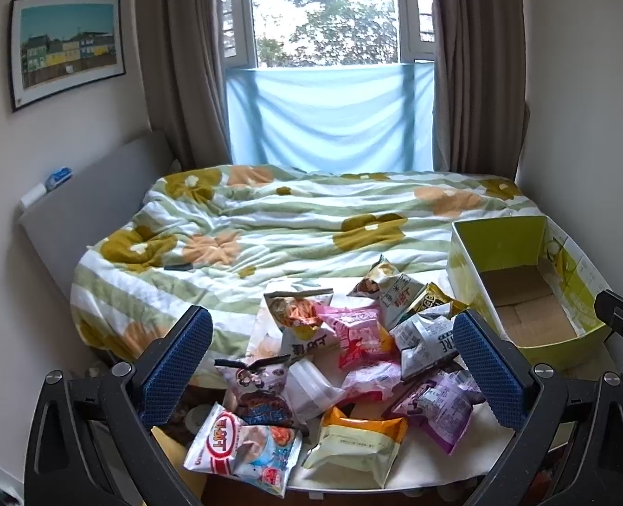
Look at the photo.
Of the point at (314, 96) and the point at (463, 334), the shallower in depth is the point at (463, 334).
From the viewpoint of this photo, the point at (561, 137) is 86.7 centimetres away.
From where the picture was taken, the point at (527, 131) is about 116.9 centimetres away.
